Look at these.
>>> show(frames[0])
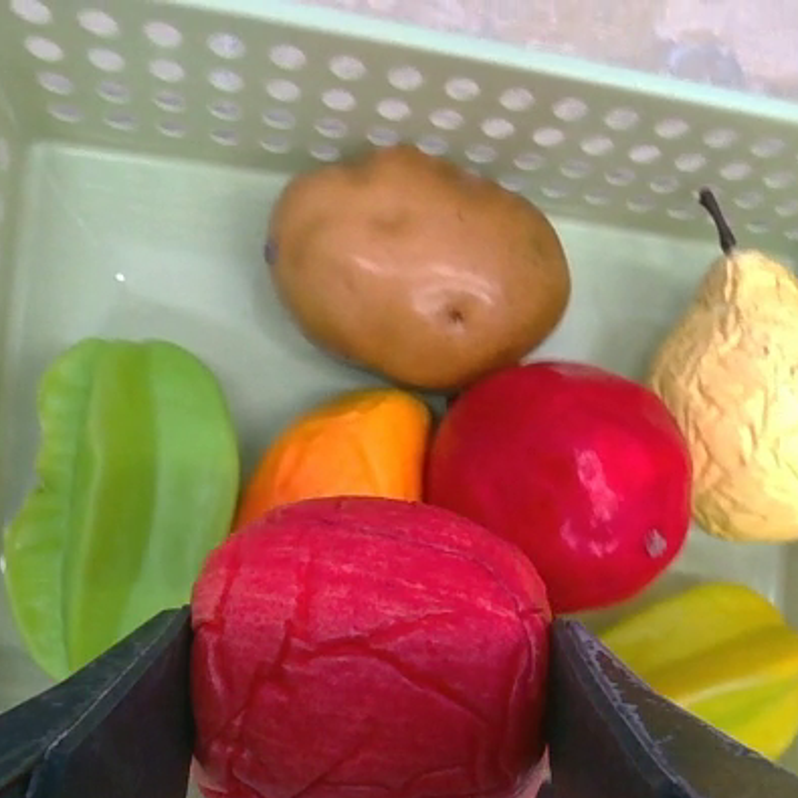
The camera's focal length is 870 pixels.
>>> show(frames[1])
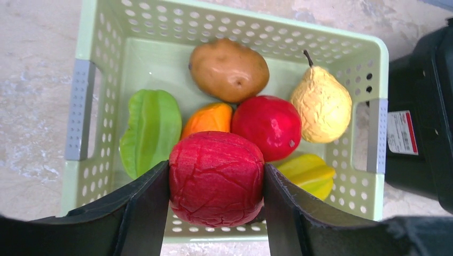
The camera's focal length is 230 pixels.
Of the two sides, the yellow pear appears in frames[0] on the right.
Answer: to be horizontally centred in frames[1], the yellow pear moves left.
